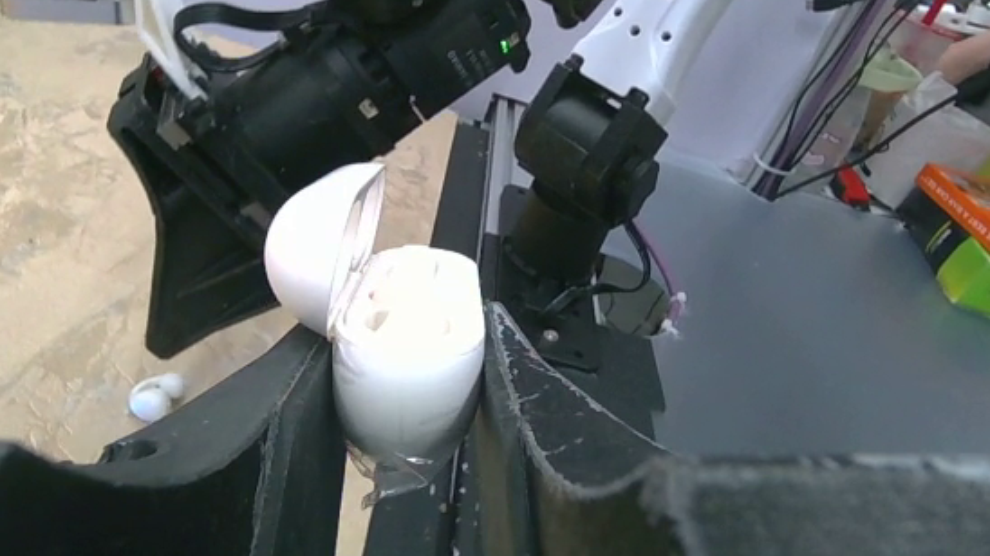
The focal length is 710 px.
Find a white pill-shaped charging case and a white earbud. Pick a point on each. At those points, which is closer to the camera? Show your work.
White pill-shaped charging case: at (398, 309), depth ≈ 11.0 cm
White earbud: at (149, 399), depth ≈ 33.1 cm
Comparison: 11.0 < 33.1
Closer: white pill-shaped charging case
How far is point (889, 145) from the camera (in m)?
0.78
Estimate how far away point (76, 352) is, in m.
0.35
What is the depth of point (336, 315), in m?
0.11
